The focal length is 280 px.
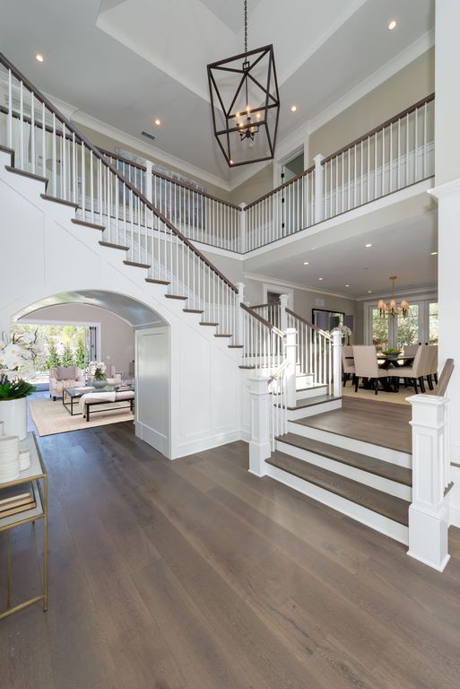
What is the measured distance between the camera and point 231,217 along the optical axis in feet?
20.9

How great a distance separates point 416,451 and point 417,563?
0.76 meters

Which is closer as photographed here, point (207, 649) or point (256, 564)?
point (207, 649)

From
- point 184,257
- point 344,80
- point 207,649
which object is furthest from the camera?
point 344,80

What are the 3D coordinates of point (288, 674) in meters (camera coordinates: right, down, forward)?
(0.27, 1.53, 1.30)

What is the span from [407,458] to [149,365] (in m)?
3.48

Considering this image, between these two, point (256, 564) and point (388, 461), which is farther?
point (388, 461)

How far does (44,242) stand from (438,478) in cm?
392

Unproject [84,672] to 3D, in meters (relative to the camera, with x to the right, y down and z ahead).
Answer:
(-0.68, 1.53, 1.30)

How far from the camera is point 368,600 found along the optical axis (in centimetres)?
167

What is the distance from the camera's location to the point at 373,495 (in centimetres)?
247

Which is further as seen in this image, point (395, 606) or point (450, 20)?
point (450, 20)

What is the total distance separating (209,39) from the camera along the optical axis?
5078mm

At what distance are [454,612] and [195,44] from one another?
26.2 feet

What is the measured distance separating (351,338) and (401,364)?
9.02 ft

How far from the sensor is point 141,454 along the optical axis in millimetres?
3979

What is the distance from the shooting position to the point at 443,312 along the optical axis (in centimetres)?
250

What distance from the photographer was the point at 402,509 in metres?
2.27

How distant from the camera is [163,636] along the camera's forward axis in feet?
4.84

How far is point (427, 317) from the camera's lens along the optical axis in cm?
793

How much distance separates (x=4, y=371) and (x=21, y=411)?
0.36 metres

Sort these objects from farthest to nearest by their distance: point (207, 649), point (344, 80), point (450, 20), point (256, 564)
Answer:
point (344, 80) → point (450, 20) → point (256, 564) → point (207, 649)

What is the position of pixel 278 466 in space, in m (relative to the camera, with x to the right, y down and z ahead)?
(0.54, 1.35, 3.09)
